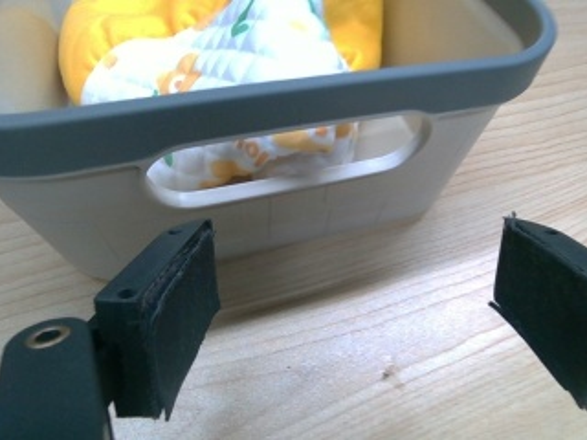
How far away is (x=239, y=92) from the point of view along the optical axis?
0.306ft

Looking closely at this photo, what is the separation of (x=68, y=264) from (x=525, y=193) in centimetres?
21.9

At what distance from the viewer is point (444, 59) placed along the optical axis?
18.1 cm

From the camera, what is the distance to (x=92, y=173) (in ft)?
0.33

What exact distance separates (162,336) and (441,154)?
110mm

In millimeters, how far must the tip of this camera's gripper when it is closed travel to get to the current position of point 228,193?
42

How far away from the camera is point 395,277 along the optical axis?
17.0 cm

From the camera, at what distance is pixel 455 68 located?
0.10 metres

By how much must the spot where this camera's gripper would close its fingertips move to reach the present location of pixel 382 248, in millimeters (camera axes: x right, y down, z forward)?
(24, 5, 66)

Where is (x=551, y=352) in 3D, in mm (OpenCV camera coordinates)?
(52, 27, 77)

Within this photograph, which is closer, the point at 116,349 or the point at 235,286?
the point at 116,349

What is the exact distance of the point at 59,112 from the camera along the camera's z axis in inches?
3.37

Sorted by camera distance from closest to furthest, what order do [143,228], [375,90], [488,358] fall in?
[375,90]
[143,228]
[488,358]

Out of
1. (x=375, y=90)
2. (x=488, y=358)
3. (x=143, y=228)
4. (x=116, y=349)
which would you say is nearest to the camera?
(x=116, y=349)

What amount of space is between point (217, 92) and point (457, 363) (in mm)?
131

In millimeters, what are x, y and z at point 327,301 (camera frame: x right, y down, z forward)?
(14, 33, 163)

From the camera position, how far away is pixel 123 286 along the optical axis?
2.75 inches

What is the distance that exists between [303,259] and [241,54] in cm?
8.6

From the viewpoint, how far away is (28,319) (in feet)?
0.50

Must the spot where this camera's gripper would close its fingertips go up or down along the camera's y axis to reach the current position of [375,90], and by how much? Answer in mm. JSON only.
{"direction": "up", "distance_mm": 41}

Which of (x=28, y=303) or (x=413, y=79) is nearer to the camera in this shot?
(x=413, y=79)

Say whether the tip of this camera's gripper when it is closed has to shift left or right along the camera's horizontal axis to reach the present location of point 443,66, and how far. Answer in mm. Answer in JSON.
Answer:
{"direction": "right", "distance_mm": 24}

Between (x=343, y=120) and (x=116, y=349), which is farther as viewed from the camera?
(x=343, y=120)

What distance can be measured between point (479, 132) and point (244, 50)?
87 mm

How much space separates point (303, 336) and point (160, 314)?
3.65 inches

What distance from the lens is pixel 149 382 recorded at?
0.07 meters

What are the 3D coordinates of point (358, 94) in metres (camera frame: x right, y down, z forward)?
(0.017, -0.032, 0.102)
